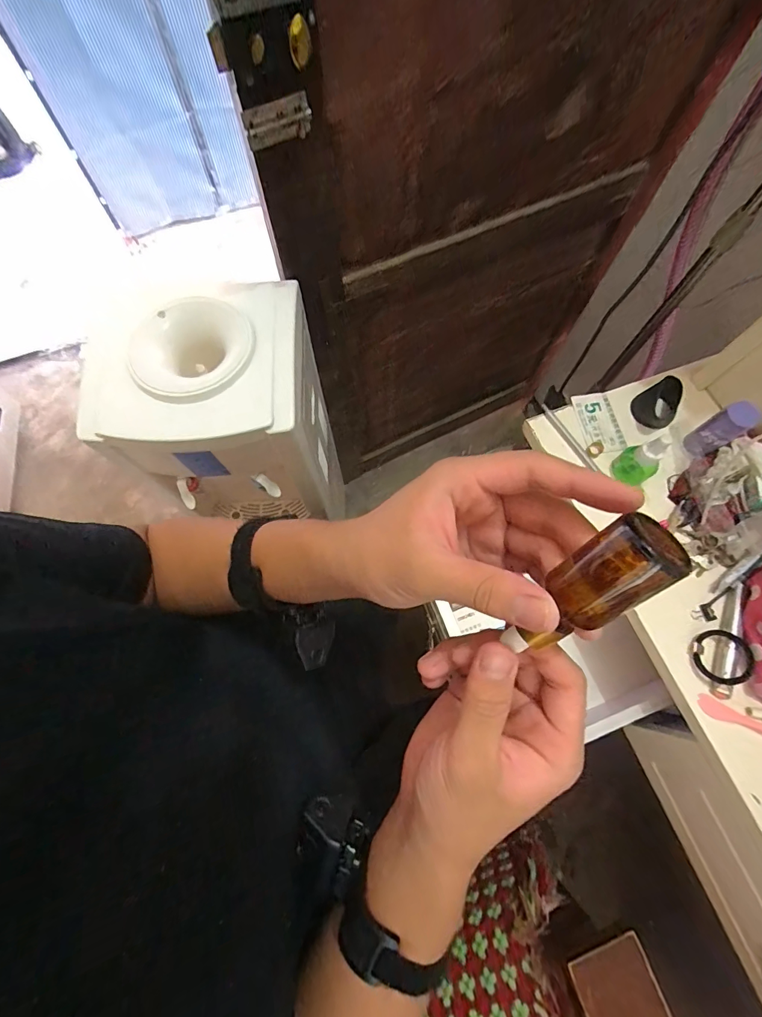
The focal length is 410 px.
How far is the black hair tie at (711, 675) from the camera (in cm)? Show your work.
Edges: (690, 657), (754, 658)
Physical span ≈ 6.7 cm
Span in the image = √((754 − 690)² + (658 − 657)²) = 64 px
Distance = focal length × physical span / span in the image = 410 × 6.7 / 64 = 42.9 cm
